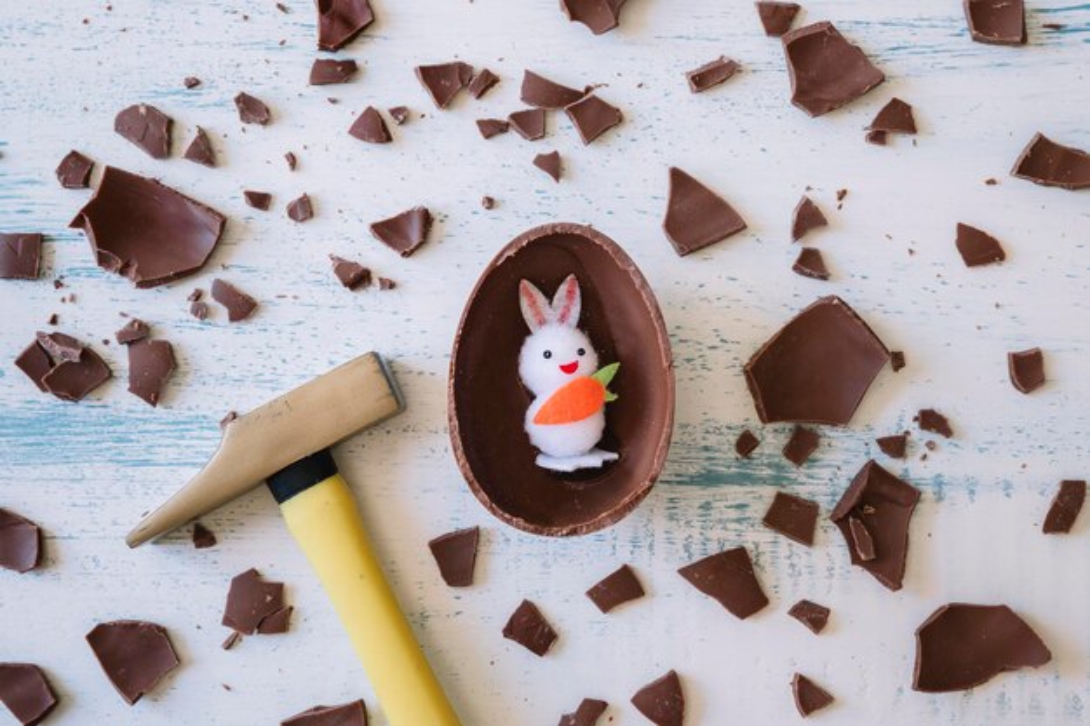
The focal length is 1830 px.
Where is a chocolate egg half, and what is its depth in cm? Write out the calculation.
Location: (511, 401)
Edges: (552, 533), (566, 223)
Span in the image = sqrt((566 - 552)^2 + (533 - 223)^2) = 310 px
Real span: about 11.3 cm
Distance from the camera = focal length * real span / span in the image = 1830 * 11.3 / 310 = 66.7 cm
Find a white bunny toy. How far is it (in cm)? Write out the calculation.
Location: (563, 382)
Edges: (530, 282), (577, 469)
Span in the image = sqrt((577 - 530)^2 + (469 - 282)^2) = 193 px
Real span: about 6.9 cm
Distance from the camera = focal length * real span / span in the image = 1830 * 6.9 / 193 = 65.4 cm
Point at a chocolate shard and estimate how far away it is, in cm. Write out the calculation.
Location: (147, 228)
Edges: (80, 209), (215, 248)
Span in the image = sqrt((215 - 80)^2 + (248 - 209)^2) = 141 px
Real span: about 5.2 cm
Distance from the camera = focal length * real span / span in the image = 1830 * 5.2 / 141 = 67.5 cm
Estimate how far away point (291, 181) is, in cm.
69.0
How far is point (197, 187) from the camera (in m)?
0.691
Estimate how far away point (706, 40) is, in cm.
69.1
